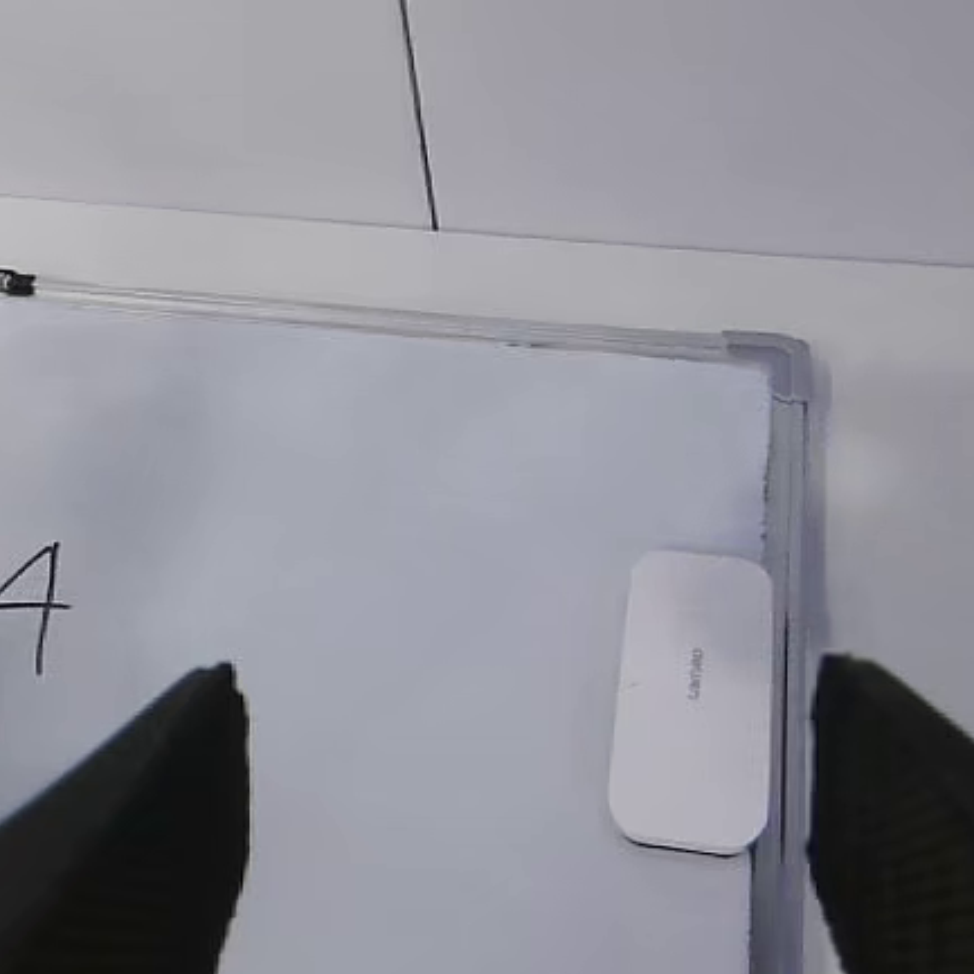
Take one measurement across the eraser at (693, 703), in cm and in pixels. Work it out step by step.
True size: about 6.3 cm
Endpoints: (617, 697), (769, 709)
Apparent size = sqrt((769 - 617)^2 + (709 - 697)^2) = 152 px
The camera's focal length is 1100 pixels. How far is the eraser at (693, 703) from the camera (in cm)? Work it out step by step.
Distance from the camera = focal length * true size / apparent size = 1100 * 6.3 / 152 = 45.6 cm
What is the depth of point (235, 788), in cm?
11.5
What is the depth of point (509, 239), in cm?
67.2
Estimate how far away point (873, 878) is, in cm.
10.3
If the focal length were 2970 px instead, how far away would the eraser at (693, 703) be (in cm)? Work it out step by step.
Distance from the camera = focal length * true size / apparent size = 2970 * 6.3 / 152 = 123.1 cm
